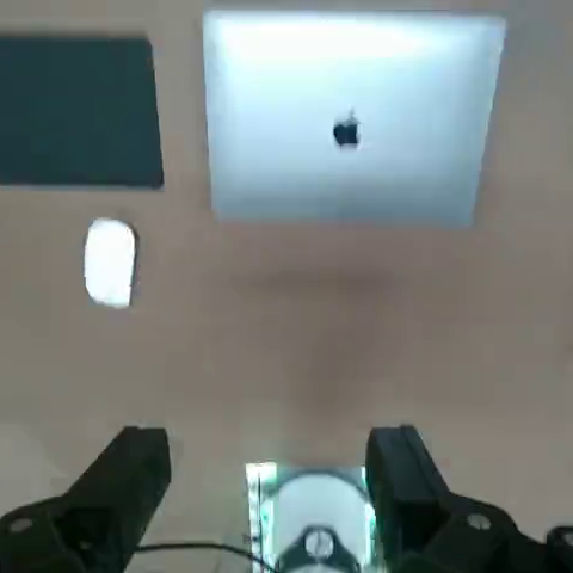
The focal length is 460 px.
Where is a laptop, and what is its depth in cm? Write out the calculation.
Location: (347, 116)
Opposite edges: (207, 111), (489, 121)
Apparent size = √((489 - 207)² + (121 - 111)²) = 282 px
True size ≈ 30.3 cm
Depth = focal length · true size / apparent size = 460 · 30.3 / 282 = 49.4 cm
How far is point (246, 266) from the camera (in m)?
0.582
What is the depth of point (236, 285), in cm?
59.3
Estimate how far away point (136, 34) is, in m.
0.479
